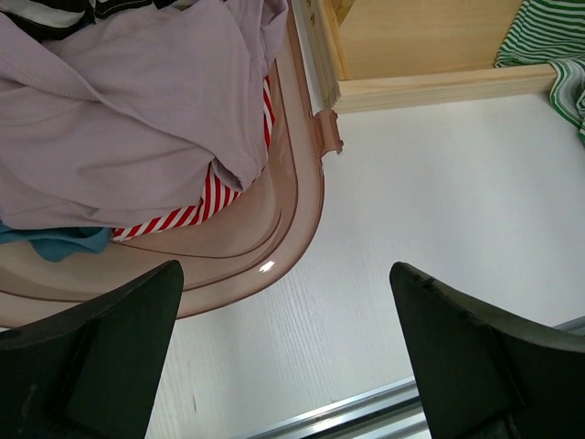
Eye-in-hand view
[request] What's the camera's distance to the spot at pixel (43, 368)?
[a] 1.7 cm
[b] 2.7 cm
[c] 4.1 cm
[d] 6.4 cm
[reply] [d]
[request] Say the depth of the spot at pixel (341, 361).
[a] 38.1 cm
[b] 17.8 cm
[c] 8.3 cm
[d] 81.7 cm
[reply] [a]
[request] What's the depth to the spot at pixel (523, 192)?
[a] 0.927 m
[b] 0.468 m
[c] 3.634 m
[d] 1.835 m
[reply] [b]
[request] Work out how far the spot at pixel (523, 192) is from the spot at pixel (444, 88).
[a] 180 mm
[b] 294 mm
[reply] [a]
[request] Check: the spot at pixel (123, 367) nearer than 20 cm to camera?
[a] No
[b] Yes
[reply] [b]
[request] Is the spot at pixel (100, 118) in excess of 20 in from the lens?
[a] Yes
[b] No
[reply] [b]
